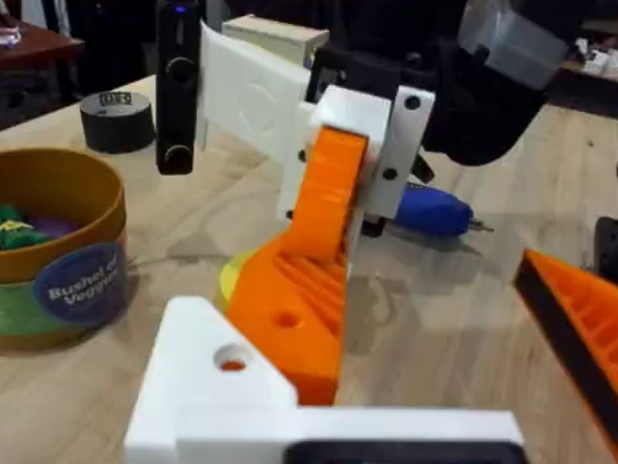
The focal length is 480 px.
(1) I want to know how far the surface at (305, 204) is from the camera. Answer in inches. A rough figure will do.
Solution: 7 in.
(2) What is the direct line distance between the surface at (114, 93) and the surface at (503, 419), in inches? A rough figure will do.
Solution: 25 in.
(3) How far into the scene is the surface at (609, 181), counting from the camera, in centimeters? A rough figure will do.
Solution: 65 cm.
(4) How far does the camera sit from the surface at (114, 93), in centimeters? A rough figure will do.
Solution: 62 cm.
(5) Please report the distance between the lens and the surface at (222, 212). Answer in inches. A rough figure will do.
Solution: 20 in.
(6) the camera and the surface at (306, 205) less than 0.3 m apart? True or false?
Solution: True.
